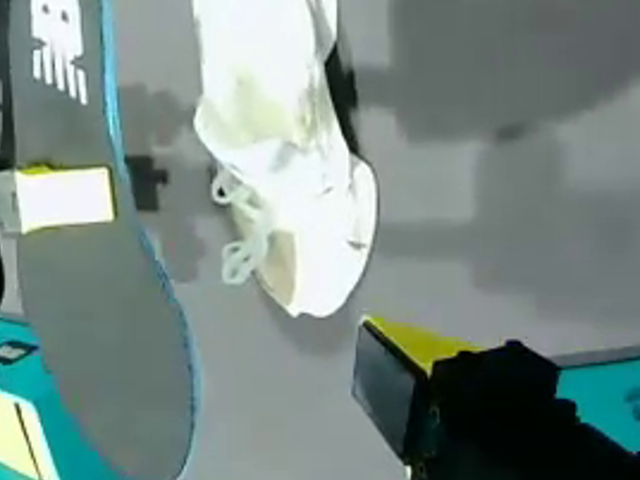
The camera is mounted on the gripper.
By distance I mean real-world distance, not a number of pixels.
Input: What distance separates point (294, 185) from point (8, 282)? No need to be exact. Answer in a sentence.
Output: From point (294, 185) to point (8, 282) it is 449 mm.
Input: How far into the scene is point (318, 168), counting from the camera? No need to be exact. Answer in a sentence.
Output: The distance between the lens and point (318, 168) is 314 mm.
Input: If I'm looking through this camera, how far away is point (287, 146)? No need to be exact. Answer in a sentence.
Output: The z-distance from the camera to point (287, 146) is 268 mm.
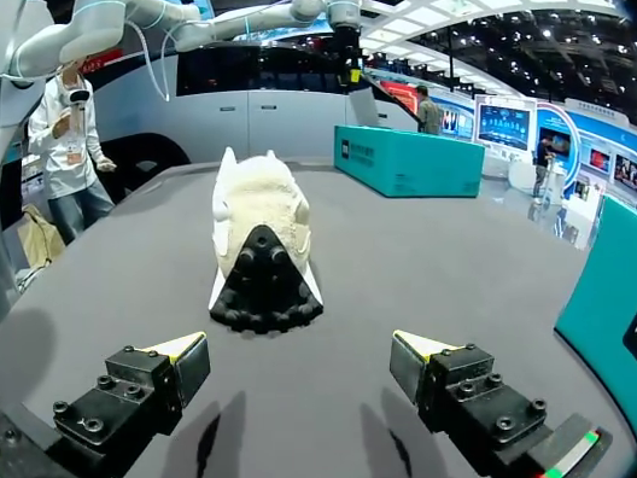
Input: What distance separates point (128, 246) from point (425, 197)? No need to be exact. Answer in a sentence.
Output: From point (128, 246) to point (425, 197) it is 585 mm.
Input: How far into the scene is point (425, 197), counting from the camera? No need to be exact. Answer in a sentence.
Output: The distance between the lens and point (425, 197) is 547 mm.
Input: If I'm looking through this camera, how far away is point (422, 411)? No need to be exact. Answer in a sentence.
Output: The z-distance from the camera to point (422, 411) is 69 mm.
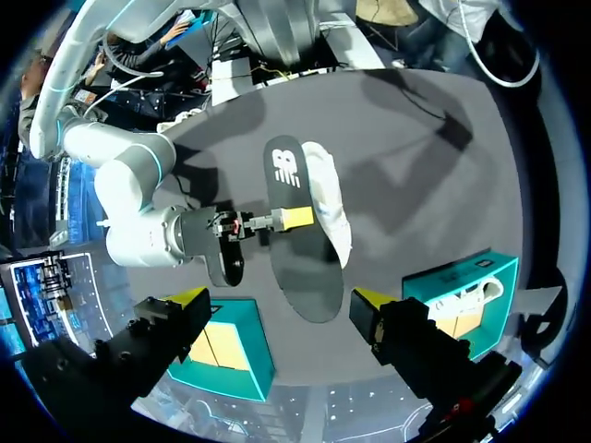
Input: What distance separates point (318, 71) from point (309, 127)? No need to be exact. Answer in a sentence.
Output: From point (318, 71) to point (309, 127) it is 474 mm.
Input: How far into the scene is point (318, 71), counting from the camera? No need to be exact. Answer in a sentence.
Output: The distance between the lens and point (318, 71) is 677 mm.
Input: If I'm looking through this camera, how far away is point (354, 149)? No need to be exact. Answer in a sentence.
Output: The z-distance from the camera to point (354, 149) is 452 mm.
